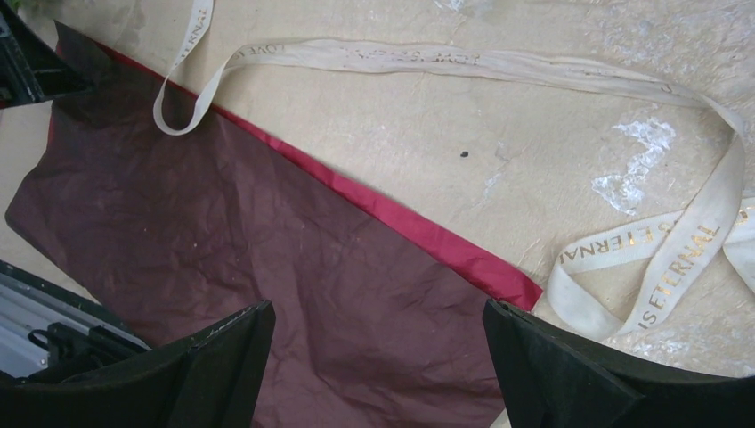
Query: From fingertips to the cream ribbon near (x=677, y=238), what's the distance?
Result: Approximately 20.5 centimetres.
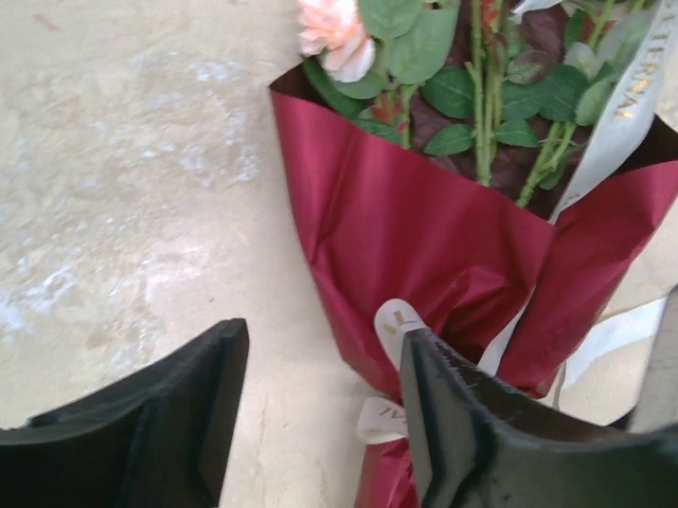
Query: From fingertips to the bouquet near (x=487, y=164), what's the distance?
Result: Approximately 17.8 centimetres.
